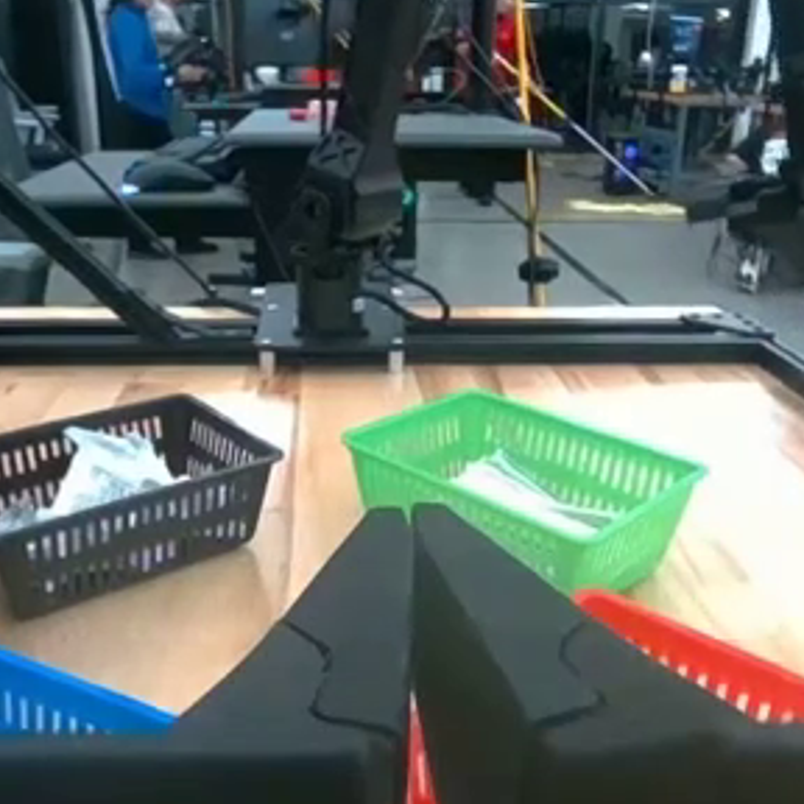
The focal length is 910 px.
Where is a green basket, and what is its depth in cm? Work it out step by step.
Location: (598, 470)
Opposite edges: (349, 431), (669, 540)
Size in the image = √((669 - 349)² + (540 - 431)²) = 338 px
Physical size ≈ 17.0 cm
Distance = focal length × physical size / size in the image = 910 × 17.0 / 338 = 45.8 cm
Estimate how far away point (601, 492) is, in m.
0.485
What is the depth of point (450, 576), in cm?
8.4
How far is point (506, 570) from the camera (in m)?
0.084
